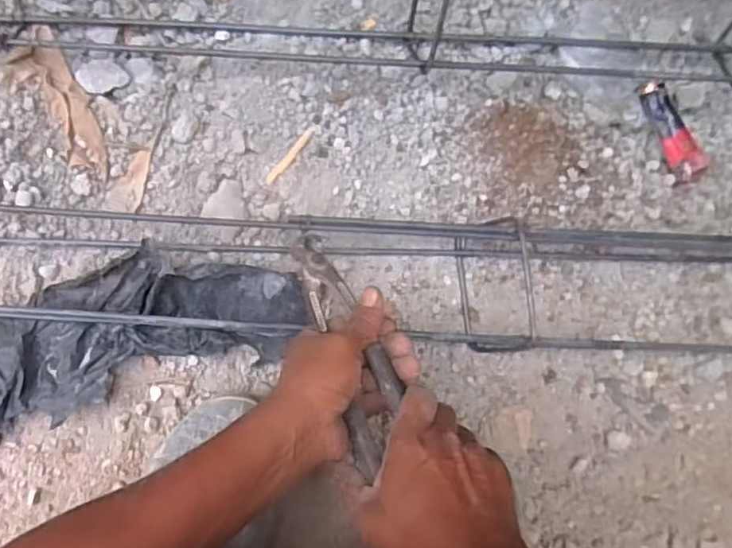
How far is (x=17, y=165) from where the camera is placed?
1.675 feet

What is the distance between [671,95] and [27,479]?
0.715 m

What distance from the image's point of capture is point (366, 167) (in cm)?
58.7

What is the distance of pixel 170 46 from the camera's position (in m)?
0.553

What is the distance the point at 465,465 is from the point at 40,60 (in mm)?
494

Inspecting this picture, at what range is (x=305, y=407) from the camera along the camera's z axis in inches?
16.03

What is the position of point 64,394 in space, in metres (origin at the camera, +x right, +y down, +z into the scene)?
(-0.253, 0.102, 0.478)

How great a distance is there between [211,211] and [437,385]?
26.6 cm

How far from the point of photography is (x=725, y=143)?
2.316 feet

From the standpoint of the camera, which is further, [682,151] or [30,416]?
[682,151]

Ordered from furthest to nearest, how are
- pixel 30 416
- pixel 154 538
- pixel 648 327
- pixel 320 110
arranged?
pixel 648 327 → pixel 320 110 → pixel 30 416 → pixel 154 538

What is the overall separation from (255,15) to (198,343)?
311 millimetres

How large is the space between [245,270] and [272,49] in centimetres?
21.1

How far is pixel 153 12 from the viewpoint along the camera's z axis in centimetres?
55.1

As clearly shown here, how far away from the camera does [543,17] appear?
0.629 meters

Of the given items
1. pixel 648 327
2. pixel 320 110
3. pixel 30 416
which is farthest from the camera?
pixel 648 327

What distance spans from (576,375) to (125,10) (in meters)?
0.548

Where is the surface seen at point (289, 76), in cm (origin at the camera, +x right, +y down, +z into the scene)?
(-7.4, -18.4, 56.8)

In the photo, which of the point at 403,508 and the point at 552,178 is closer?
the point at 403,508

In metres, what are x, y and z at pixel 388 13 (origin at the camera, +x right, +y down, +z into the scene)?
(0.018, -0.249, 0.597)

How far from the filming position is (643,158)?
67.0 centimetres

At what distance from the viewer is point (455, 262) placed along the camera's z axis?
602 millimetres

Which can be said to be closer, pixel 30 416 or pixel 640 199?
pixel 30 416
